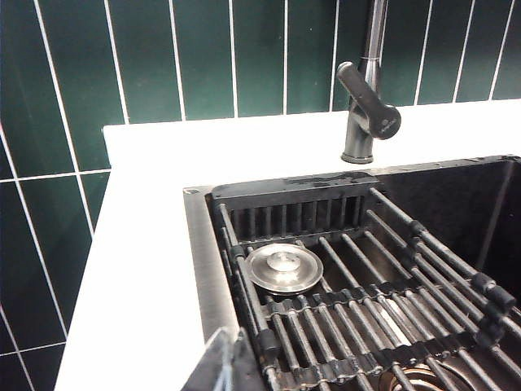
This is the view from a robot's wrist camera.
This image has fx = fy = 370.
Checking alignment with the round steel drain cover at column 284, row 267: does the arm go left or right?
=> Right, as far as I can tell.
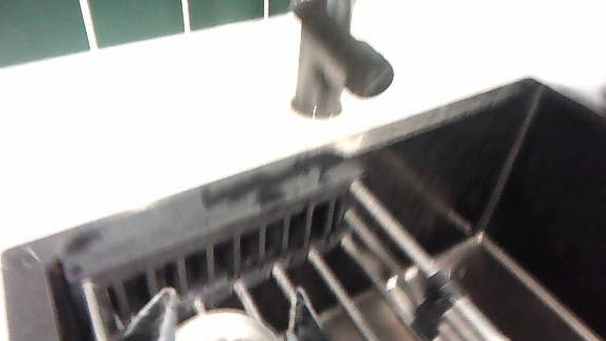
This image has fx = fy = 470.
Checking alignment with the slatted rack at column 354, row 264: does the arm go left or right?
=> Right, as far as I can tell.
